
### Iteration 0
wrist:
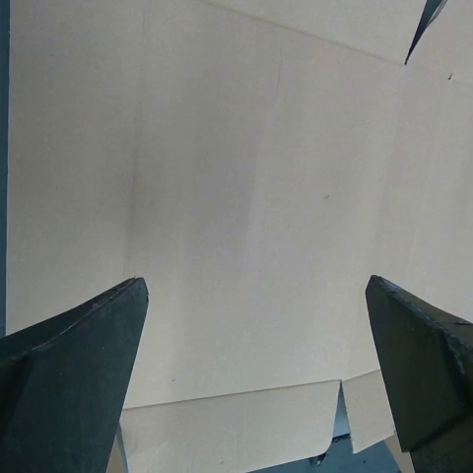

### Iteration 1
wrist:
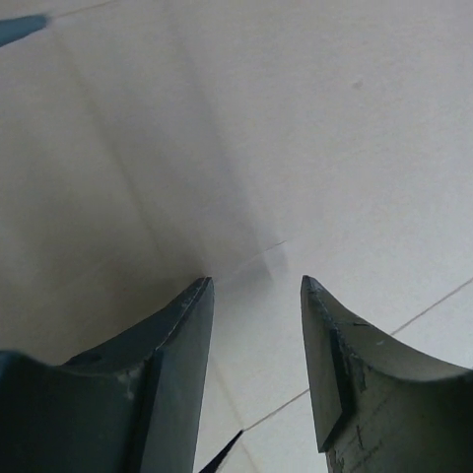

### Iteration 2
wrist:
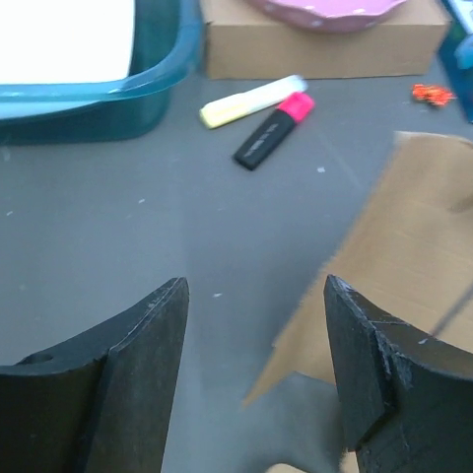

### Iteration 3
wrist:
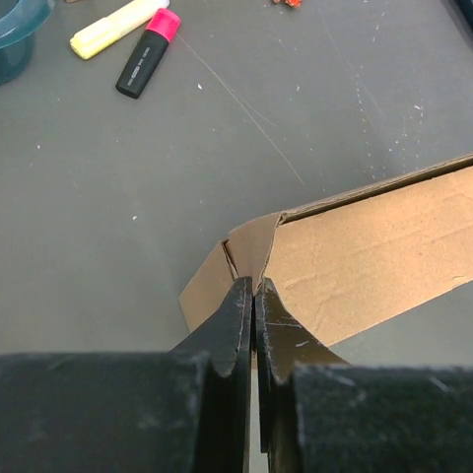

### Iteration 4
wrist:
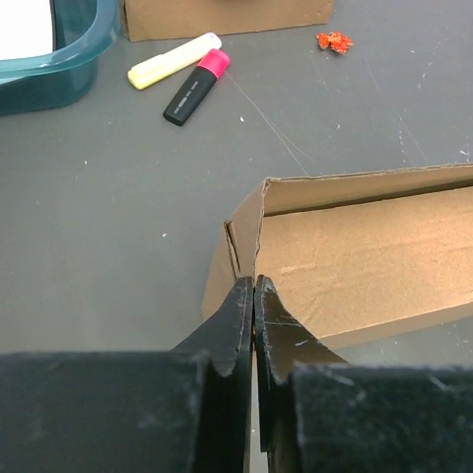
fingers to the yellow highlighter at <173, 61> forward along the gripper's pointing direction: 337 mm
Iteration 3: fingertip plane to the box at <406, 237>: 49 mm
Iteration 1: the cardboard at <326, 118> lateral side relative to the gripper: Right
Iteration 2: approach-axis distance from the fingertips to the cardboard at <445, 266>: 45 mm
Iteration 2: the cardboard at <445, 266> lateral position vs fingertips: Right by 107 mm
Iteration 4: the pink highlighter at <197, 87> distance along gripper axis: 305 mm
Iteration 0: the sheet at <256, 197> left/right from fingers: Right by 1 mm
